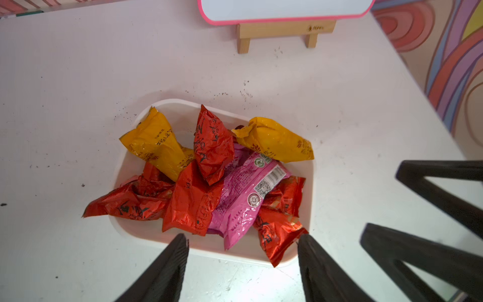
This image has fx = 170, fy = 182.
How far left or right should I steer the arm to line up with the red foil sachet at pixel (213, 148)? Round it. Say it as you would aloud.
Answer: three centimetres left
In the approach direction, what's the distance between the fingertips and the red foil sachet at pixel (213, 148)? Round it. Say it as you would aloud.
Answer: eleven centimetres
